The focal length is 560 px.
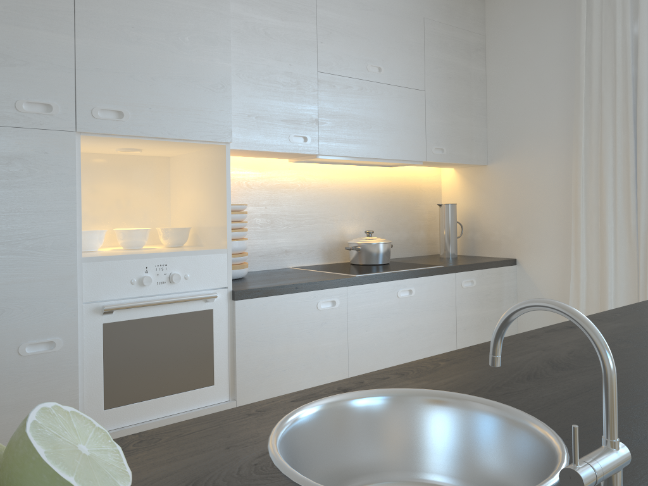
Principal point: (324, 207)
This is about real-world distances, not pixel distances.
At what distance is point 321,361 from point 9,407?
1.25 m

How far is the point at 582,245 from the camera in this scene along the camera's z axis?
310 cm

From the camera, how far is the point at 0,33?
1763mm

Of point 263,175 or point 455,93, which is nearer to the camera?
point 263,175

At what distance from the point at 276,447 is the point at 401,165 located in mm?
2786

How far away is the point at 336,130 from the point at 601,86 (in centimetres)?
147

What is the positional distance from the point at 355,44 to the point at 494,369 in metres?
2.21

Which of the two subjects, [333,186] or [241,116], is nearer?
[241,116]

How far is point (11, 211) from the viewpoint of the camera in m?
1.78

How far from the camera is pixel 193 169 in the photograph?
251cm

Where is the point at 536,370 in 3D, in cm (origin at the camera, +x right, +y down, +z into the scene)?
(41, 32, 109)

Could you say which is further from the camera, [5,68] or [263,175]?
[263,175]

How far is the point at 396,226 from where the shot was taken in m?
3.69

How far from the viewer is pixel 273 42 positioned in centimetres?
264

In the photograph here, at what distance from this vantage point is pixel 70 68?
1893 mm

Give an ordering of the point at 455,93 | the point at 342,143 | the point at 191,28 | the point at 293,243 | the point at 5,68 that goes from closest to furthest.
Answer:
the point at 5,68 < the point at 191,28 < the point at 342,143 < the point at 293,243 < the point at 455,93

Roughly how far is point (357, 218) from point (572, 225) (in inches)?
48.7

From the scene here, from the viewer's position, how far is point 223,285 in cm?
226

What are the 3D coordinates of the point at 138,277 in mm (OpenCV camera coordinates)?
(-678, 255, 2045)

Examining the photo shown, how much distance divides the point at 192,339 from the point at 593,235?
2202mm

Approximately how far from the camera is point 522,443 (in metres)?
0.84

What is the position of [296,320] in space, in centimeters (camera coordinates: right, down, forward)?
(-12, 50, 246)

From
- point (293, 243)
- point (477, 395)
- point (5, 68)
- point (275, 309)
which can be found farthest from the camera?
point (293, 243)
